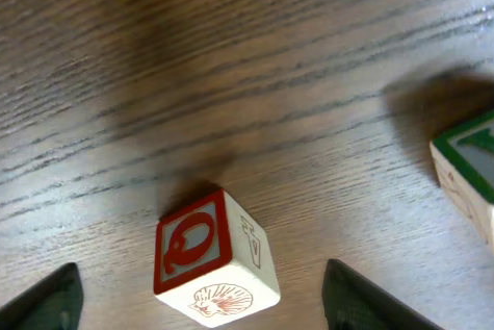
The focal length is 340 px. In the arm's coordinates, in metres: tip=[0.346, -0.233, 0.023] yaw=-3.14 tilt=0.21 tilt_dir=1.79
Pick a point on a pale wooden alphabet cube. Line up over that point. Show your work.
Pale wooden alphabet cube: at (214, 279)
Spot straight below the gripper: (200, 269)
Error right in the image ≈ 0.004 m
Error up in the image ≈ -0.001 m
Image right, in the arm's axes = (cos(yaw), sin(yaw)) = (cos(-3.14), sin(-3.14)) = (-1.000, -0.002)
Image up, in the arm's axes = (-sin(yaw), cos(yaw)) = (0.002, -1.000)
Move = error right × image right + error up × image up = 0.004 × (-1.000, -0.002) + (-0.001) × (0.002, -1.000) = (-0.004, 0.001) m
New position = tip + move = (0.346, -0.233) + (-0.004, 0.001) = (0.342, -0.232) m
Distance to move = √((-0.004)² + 0.001²) = 0.004 m
Lined up before the move (within 0.02 m)? 0.004 < 0.02, so yes
